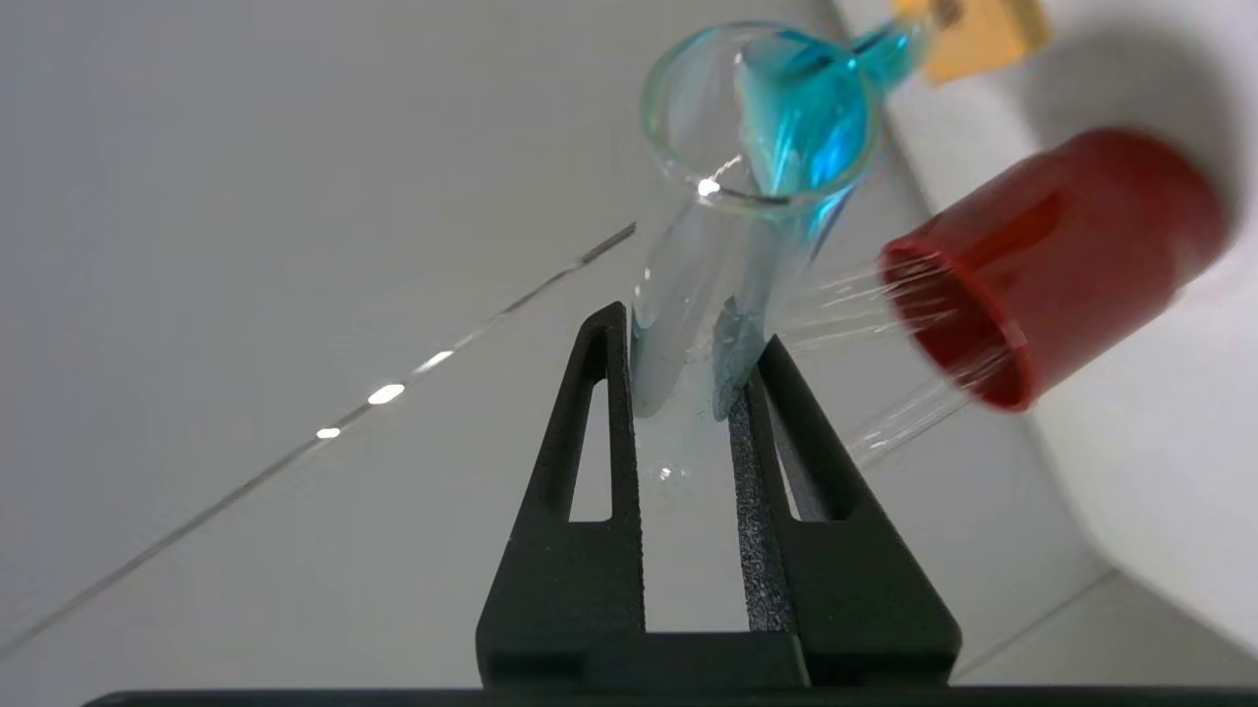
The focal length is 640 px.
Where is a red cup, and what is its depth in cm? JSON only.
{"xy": [1063, 251], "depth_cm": 21.6}
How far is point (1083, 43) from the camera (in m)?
0.23
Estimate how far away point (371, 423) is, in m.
0.38
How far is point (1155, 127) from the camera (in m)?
0.23
